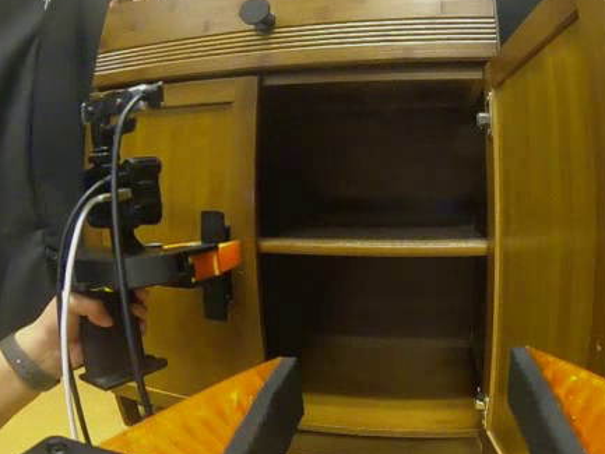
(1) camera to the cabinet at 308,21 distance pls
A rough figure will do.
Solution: ~494 millimetres
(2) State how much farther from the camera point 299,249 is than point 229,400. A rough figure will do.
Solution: ~417 millimetres
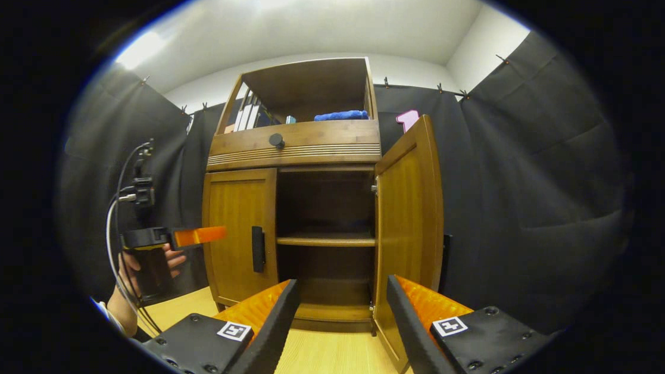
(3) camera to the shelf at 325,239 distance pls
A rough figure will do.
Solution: ~528 millimetres
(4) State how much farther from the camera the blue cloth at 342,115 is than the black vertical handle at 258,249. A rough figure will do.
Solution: ~108 millimetres
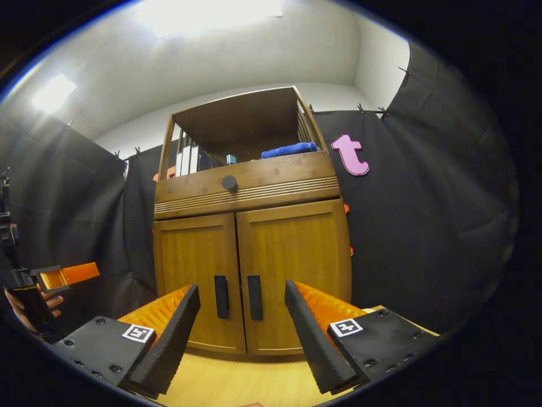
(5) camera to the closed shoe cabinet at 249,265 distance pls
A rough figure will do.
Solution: ~447 millimetres
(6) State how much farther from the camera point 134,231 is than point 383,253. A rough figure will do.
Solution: ~141 millimetres
